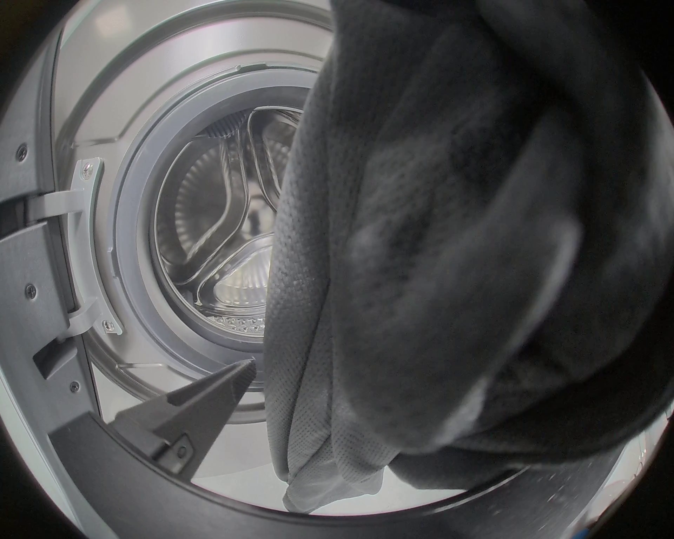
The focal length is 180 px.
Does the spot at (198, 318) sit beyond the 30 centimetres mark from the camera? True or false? False
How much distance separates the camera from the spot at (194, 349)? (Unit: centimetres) 13.4 centimetres
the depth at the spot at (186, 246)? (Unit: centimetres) 32.6 centimetres
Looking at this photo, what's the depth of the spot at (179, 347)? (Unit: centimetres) 12.2 centimetres
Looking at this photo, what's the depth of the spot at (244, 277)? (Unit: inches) 16.6 inches
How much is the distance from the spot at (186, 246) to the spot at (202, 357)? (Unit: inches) 11.9 inches
